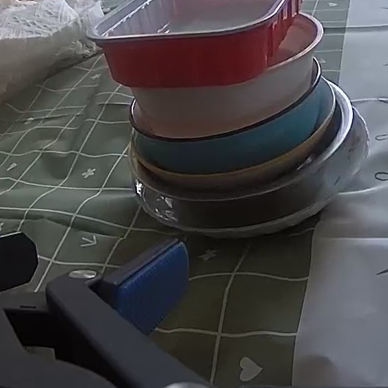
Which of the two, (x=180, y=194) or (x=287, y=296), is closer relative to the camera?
(x=287, y=296)

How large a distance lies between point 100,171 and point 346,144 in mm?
236

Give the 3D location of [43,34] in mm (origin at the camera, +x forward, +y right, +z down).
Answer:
(641, -208, -199)

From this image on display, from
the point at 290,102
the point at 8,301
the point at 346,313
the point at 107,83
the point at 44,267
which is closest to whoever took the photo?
the point at 8,301

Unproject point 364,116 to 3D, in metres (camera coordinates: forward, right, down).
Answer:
(0.444, 0.154, -0.070)

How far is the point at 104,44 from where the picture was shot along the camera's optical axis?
0.291 m

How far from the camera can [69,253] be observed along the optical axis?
39.3 centimetres

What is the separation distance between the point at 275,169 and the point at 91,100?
33.8 centimetres

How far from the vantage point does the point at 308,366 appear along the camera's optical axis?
26.7 centimetres

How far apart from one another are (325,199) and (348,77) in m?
0.222

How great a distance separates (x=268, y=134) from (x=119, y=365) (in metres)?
0.260

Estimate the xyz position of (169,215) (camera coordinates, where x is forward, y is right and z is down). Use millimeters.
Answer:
(356, -17, 15)

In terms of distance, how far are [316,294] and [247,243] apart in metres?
0.072

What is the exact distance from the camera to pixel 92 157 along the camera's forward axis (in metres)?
0.504

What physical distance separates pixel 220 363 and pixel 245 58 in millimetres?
173

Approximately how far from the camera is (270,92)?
30.4cm

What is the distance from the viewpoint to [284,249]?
13.50 inches

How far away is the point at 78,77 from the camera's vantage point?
26.57 inches

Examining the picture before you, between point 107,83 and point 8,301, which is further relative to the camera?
point 107,83

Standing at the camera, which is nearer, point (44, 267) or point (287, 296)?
point (287, 296)

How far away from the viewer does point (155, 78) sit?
0.968ft

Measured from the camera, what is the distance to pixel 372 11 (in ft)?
2.085

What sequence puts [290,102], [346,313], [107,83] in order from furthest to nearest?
[107,83]
[290,102]
[346,313]
